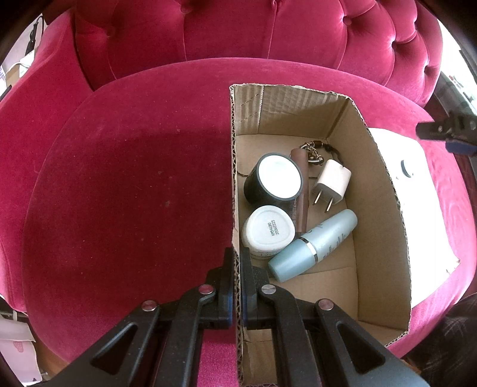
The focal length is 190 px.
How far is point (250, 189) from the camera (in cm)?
14.0
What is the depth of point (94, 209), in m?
0.158
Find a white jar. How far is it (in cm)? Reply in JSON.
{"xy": [268, 231], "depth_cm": 11.9}
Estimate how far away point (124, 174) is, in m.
0.173
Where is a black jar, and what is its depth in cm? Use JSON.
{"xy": [272, 182], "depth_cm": 12.2}
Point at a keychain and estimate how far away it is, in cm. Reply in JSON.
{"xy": [312, 149], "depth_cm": 16.8}
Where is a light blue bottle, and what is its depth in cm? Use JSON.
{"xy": [315, 247], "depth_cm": 12.4}
